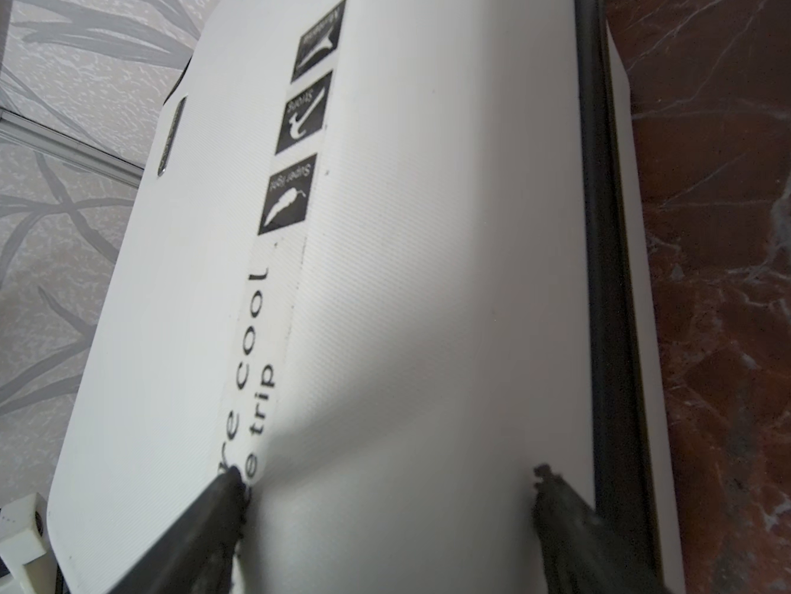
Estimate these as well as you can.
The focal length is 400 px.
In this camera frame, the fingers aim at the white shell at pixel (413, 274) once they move up.
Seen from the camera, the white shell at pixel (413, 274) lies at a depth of 93 mm.
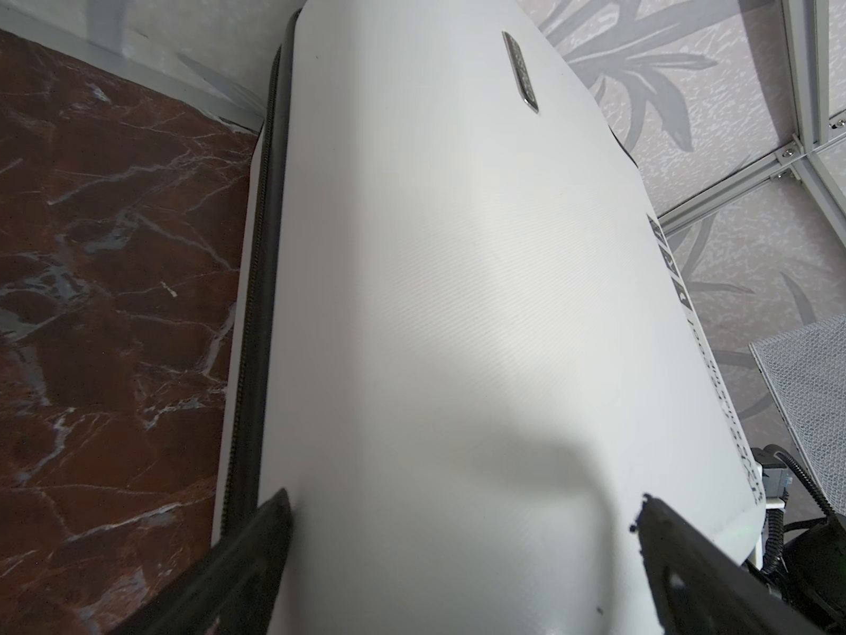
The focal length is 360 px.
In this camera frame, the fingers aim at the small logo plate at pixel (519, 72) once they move up.
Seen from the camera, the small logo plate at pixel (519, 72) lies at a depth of 182 mm.
